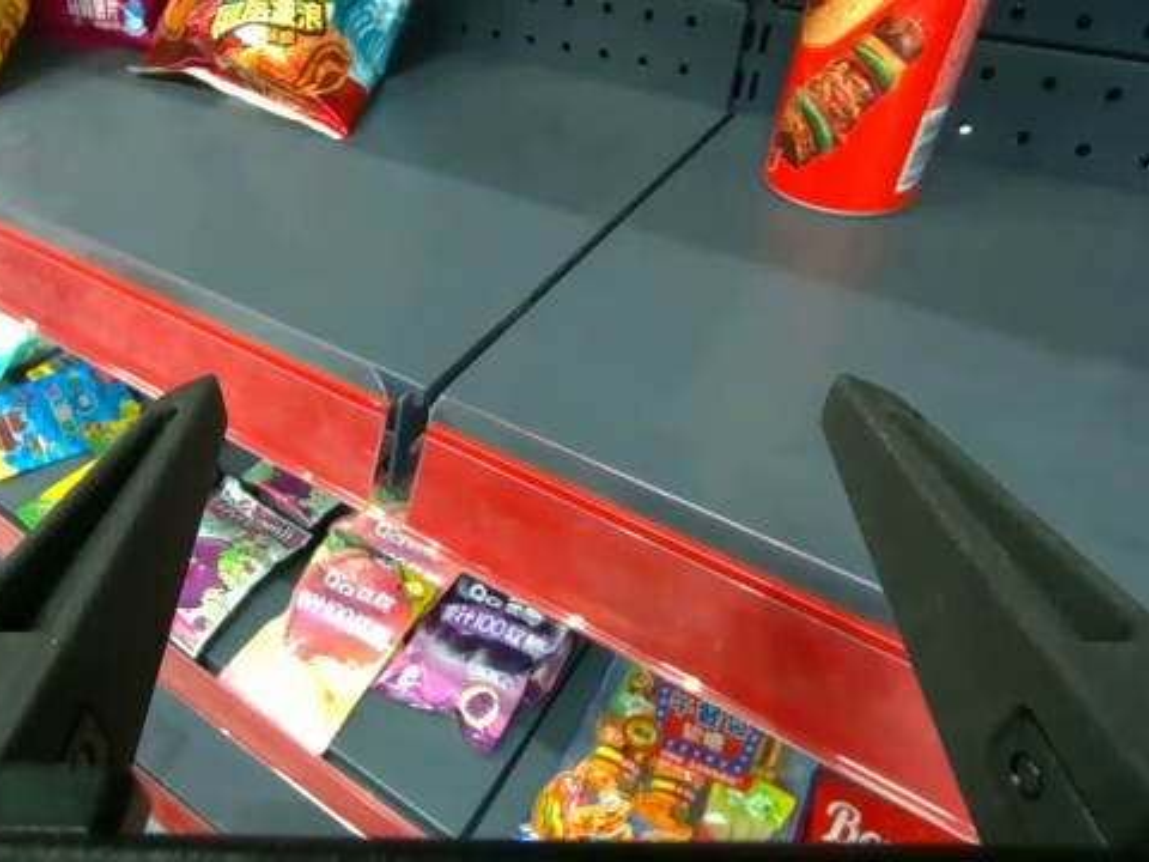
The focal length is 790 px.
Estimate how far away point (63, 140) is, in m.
0.417
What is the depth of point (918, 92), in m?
0.309
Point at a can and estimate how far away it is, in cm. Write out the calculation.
Pixel: (884, 49)
Opposite edges: (790, 75), (947, 116)
Apparent span = sqrt((947 - 790)^2 + (116 - 75)^2) = 162 px
True span: about 6.4 cm
Depth = focal length * true span / apparent span = 790 * 6.4 / 162 = 31.2 cm
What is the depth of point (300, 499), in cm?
78.4
